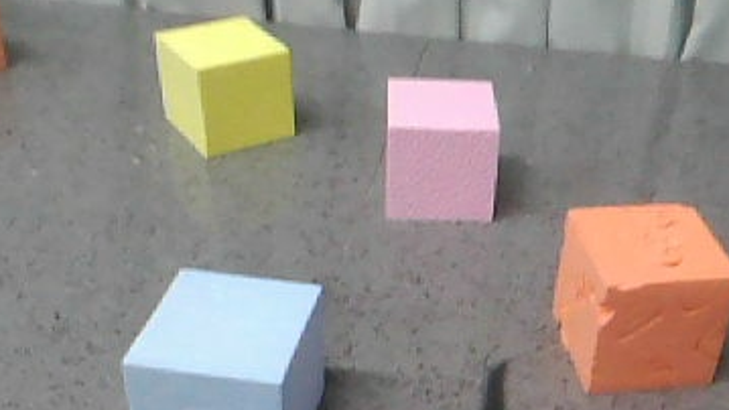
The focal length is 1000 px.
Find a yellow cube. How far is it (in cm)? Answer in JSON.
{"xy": [226, 72], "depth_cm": 58.0}
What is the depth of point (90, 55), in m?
0.720
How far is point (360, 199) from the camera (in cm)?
57.2
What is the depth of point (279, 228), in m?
0.544
